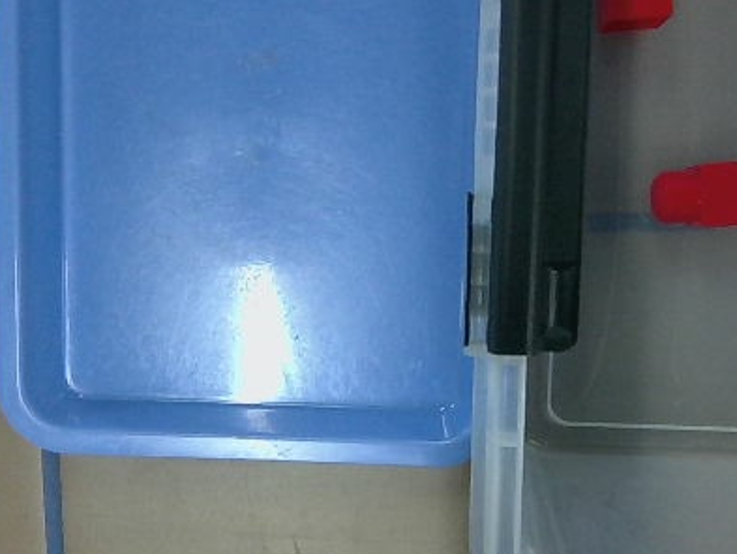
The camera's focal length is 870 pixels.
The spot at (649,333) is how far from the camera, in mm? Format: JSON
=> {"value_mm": 458}
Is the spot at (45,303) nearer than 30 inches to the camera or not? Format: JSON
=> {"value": true}
